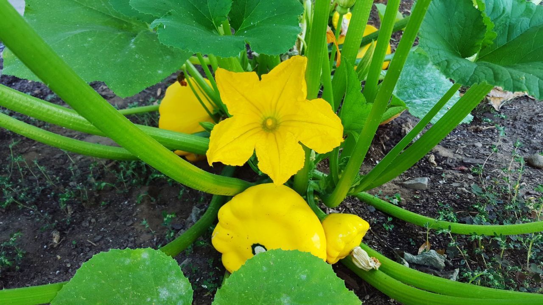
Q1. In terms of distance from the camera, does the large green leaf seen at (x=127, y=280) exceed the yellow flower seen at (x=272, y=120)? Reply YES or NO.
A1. NO

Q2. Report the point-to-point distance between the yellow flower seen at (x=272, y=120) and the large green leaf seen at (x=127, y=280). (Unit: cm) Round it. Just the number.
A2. 21

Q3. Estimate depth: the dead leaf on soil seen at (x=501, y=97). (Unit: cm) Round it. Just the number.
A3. 91

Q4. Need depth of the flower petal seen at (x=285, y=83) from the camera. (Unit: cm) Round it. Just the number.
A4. 58

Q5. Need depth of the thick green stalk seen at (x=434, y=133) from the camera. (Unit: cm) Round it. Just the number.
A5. 61

